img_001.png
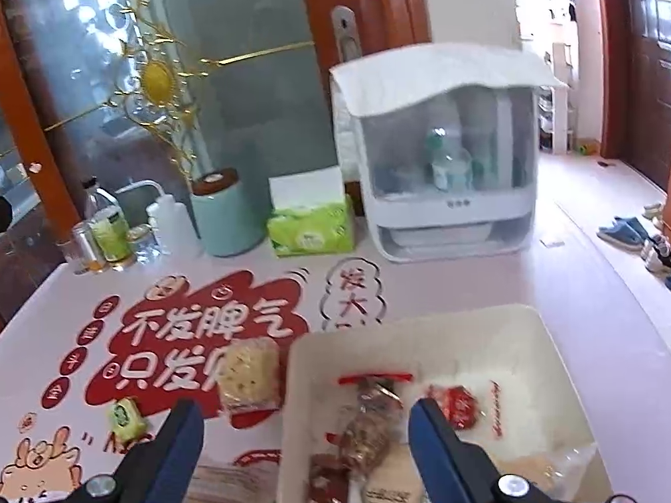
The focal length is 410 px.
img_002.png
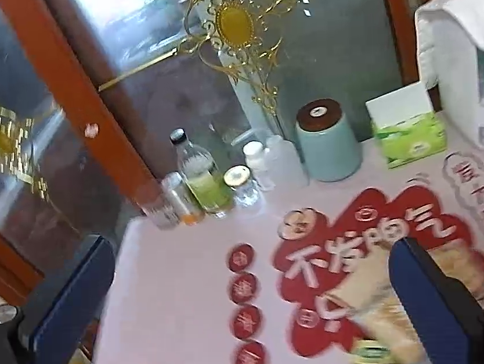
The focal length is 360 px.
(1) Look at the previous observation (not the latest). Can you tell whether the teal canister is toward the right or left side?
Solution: left
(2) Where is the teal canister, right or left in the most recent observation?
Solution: right
